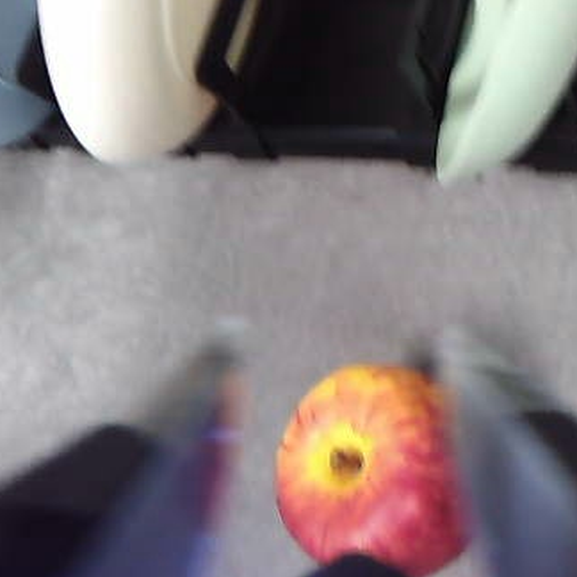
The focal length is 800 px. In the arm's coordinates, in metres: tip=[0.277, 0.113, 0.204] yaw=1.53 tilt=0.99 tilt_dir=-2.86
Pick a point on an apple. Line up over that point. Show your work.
Apple: at (369, 465)
Going straight down, the gripper lands at: (571, 527)
Gap right in the picture ≈ -0.051 m
Gap up in the picture ≈ 0.012 m
Picture right, in the arm's axes = (cos(yaw), sin(yaw)) = (cos(1.53), sin(1.53)) = (0.041, 0.999)
Picture up, in the arm's axes = (-sin(yaw), cos(yaw)) = (-0.999, 0.041)
Move = gap right × picture right + gap up × picture up = -0.051 × (0.041, 0.999) + 0.012 × (-0.999, 0.041) = (-0.014, -0.050) m
New position = tip + move = (0.277, 0.113) + (-0.014, -0.050) = (0.263, 0.063) m
Length of the move = √((-0.014)² + (-0.050)²) = 0.052 m
Lined up before the move (within 0.02 m)? 0.052 ≥ 0.02, so no
